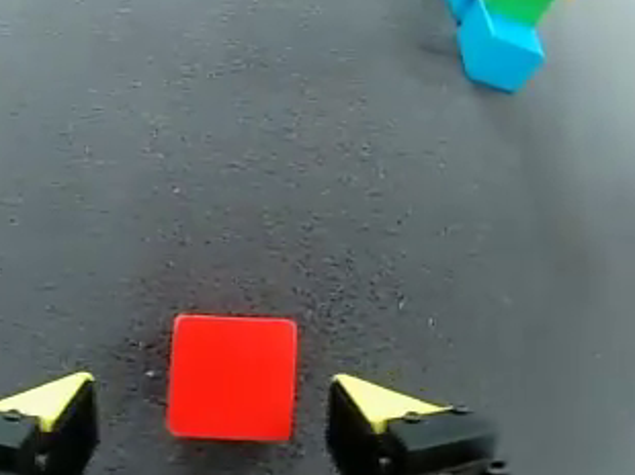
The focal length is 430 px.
The camera is separated from point (72, 418) by 8 centimetres.
The camera is separated from point (168, 248) by 13 centimetres.
The camera is separated from point (511, 56) by 17 centimetres.
The camera is separated from point (468, 443) by 7 centimetres.
The camera is separated from point (5, 447) by 5 centimetres.
The camera is separated from point (64, 9) by 15 centimetres.
Relative to the camera, point (431, 201) sits at a depth of 16 centimetres.
Measured in 3D, the distance from point (168, 248) to point (72, 418) is 7 centimetres.
